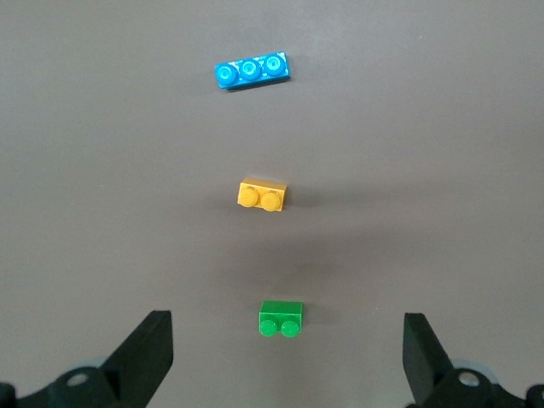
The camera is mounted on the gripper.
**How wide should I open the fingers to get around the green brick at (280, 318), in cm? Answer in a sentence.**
The physical width of the green brick at (280, 318) comes out to 6.5 cm.

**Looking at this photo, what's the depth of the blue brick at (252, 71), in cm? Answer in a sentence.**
From the viewpoint of this photo, the blue brick at (252, 71) is 50.8 cm away.

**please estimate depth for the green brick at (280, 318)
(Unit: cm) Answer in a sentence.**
Relative to the camera, the green brick at (280, 318) sits at a depth of 58.0 cm.

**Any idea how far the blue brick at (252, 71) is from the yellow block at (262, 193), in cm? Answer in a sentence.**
From the blue brick at (252, 71) to the yellow block at (262, 193) it is 16.5 cm.

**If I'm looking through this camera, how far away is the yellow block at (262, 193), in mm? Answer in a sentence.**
The range from the camera to the yellow block at (262, 193) is 545 mm.

